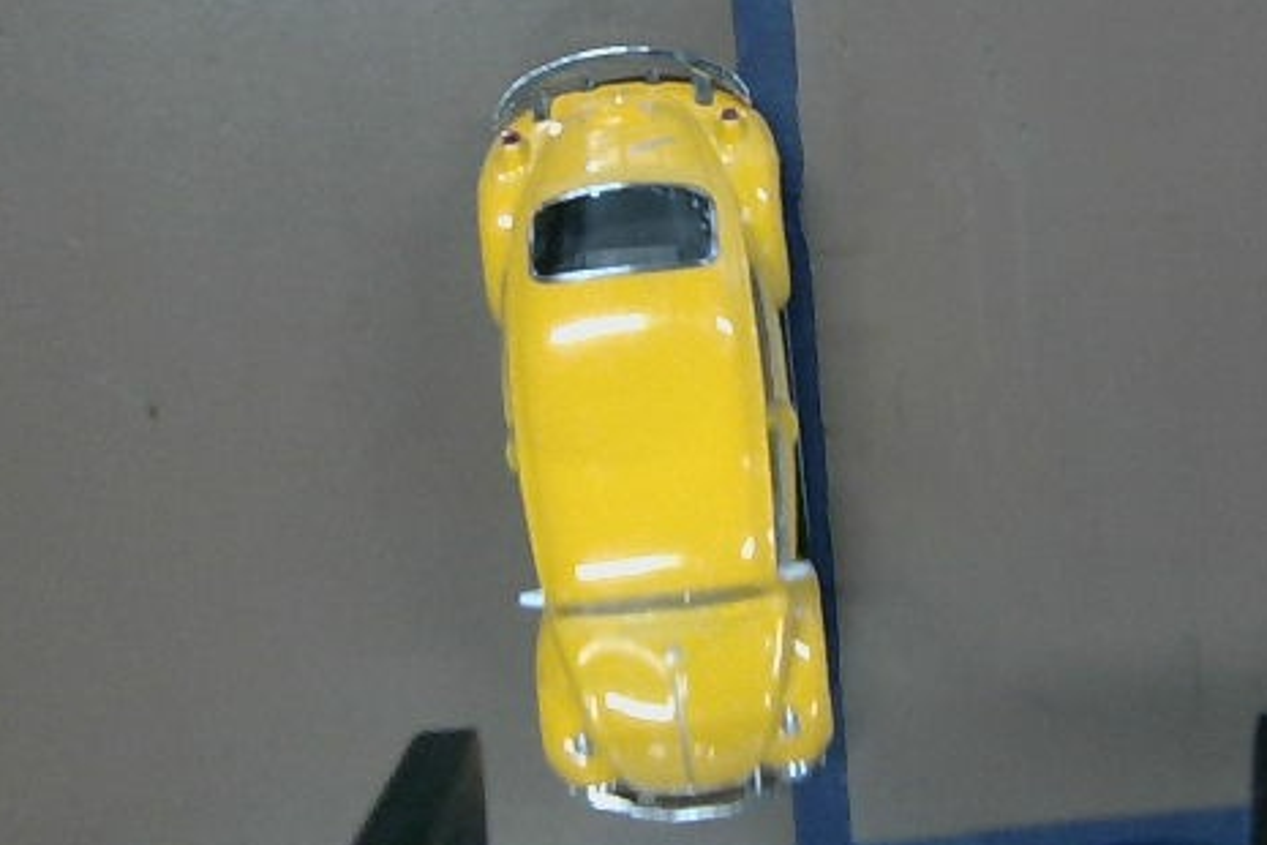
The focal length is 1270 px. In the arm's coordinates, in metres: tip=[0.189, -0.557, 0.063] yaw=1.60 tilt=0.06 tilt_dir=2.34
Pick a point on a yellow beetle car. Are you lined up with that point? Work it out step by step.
Yellow beetle car: pixel (636, 268)
Going straight down, the gripper lands at: (837, 669)
Error right in the image ≈ -0.027 m
Error up in the image ≈ 0.062 m
Image right, in the arm's axes = (cos(yaw), sin(yaw)) = (cos(1.60), sin(1.60)) = (-0.029, 1.000)
Image up, in the arm's axes = (-sin(yaw), cos(yaw)) = (-1.000, -0.029)
Move = error right × image right + error up × image up = -0.027 × (-0.029, 1.000) + 0.062 × (-1.000, -0.029) = (-0.061, -0.029) m
Goal = tip + move = (0.189, -0.557) + (-0.061, -0.029) = (0.128, -0.586) m
Length of the move = √((-0.061)² + (-0.029)²) = 0.068 m
Lined up (within 0.02 m)? 0.068 ≥ 0.02, so no
